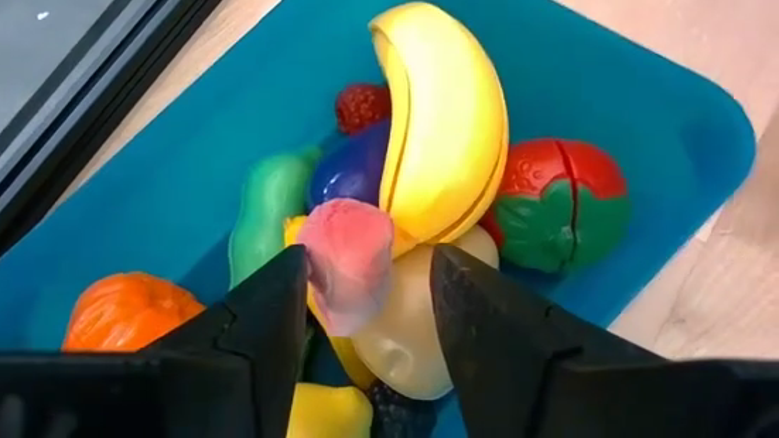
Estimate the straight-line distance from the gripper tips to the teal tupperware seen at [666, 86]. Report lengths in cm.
8.3cm
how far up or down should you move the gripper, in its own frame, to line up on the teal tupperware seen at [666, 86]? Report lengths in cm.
up: 4.1cm
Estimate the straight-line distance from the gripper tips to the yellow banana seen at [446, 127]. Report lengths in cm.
4.6cm
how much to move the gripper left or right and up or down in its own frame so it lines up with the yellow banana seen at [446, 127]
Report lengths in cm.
right: 2.2cm, up: 2.8cm
